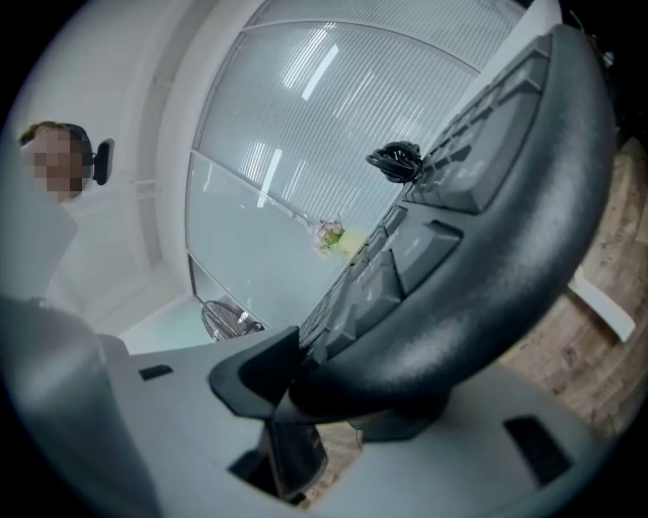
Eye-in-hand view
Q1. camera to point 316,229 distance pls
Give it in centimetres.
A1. 49.2 centimetres from the camera.

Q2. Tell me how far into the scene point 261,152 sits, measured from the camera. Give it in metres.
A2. About 0.698 metres.

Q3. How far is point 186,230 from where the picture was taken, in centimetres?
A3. It's 120.7 centimetres away.

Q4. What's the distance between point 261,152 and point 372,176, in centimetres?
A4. Straight line: 60.0 centimetres.

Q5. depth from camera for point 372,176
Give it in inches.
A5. I'd estimate 22.8 inches.

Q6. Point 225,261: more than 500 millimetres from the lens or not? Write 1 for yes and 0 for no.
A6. 1

